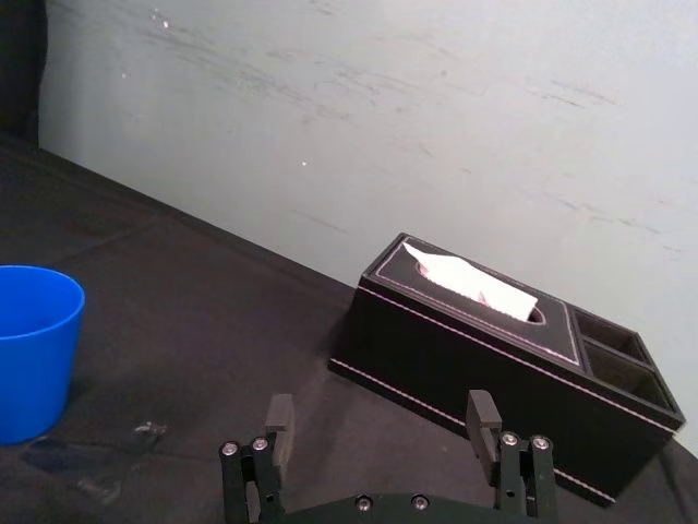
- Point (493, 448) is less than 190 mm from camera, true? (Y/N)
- Y
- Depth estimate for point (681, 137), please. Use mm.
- 566 mm
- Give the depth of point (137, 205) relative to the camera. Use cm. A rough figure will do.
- 52 cm
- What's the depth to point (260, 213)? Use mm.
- 820 mm
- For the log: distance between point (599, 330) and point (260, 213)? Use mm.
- 608 mm
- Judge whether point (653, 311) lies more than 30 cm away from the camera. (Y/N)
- Y
